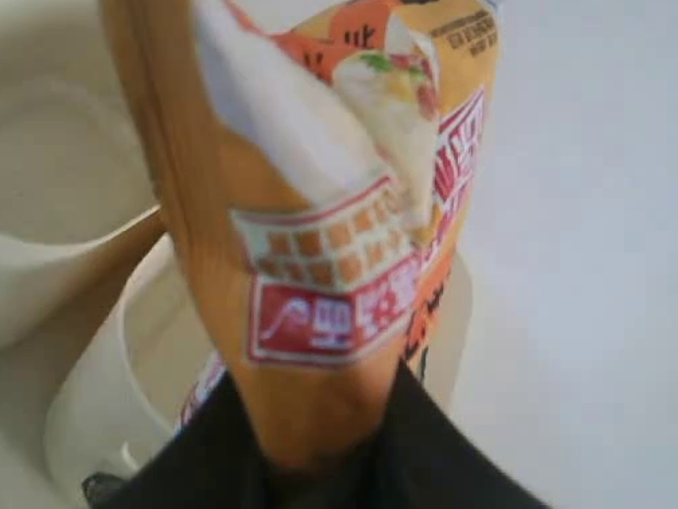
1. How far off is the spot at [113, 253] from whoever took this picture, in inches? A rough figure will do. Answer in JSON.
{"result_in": 13}
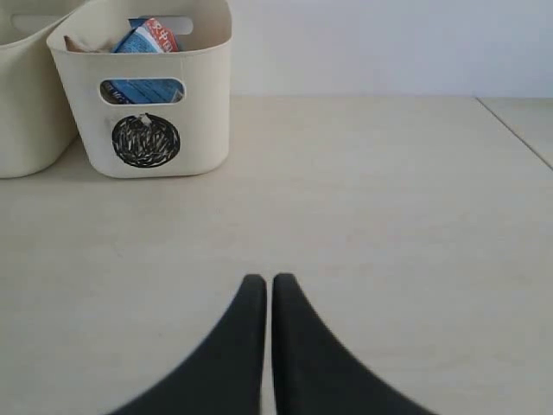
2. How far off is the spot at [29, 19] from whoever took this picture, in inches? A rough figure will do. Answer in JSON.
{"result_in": 23}
